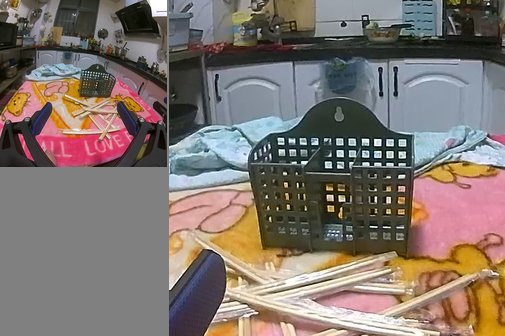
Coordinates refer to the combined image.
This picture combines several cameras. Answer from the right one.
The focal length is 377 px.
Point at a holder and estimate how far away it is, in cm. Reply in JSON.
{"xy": [330, 199], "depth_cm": 41.9}
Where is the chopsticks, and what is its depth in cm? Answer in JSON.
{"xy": [322, 313], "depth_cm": 30.2}
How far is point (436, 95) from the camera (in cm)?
158.8
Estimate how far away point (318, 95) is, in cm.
160.6
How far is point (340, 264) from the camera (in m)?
0.390
